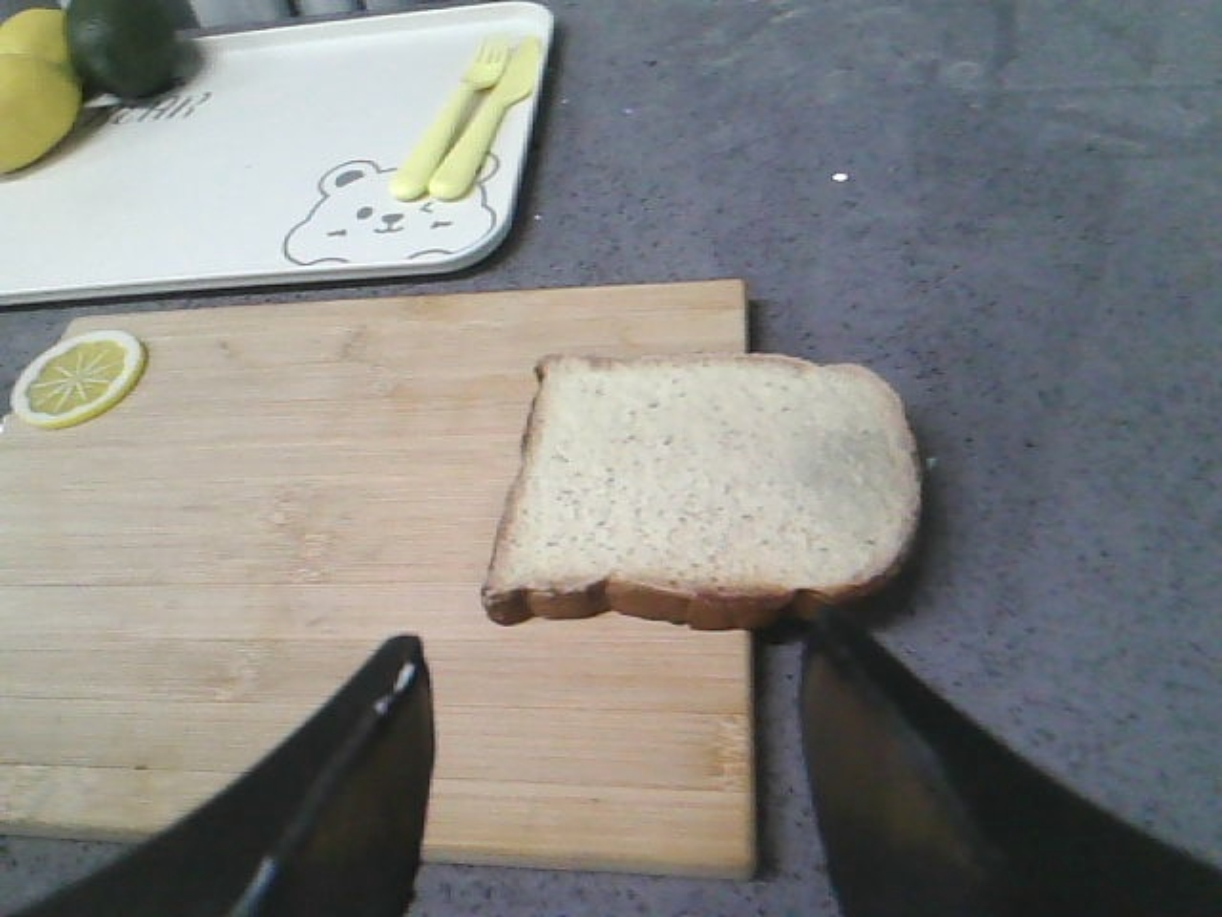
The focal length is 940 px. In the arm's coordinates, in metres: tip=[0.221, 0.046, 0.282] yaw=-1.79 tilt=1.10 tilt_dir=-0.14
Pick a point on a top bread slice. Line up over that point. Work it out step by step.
Top bread slice: pixel (711, 491)
Going straight down, the gripper lands: below the picture
Gap right in the picture ≈ 0.006 m
Gap up in the picture ≈ 0.144 m
Picture right, in the arm's axes = (cos(yaw), sin(yaw)) = (cos(-1.79), sin(-1.79)) = (-0.217, -0.976)
Picture up, in the arm's axes = (-sin(yaw), cos(yaw)) = (0.976, -0.217)
Move = gap right × picture right + gap up × picture up = 0.006 × (-0.217, -0.976) + 0.144 × (0.976, -0.217) = (0.139, -0.037) m
Goal = tip + move = (0.221, 0.046) + (0.139, -0.037) = (0.360, 0.009) m
Distance to move = √(0.139² + (-0.037)²) = 0.144 m
Lined up already (within 0.02 m)? 0.144 ≥ 0.02, so no
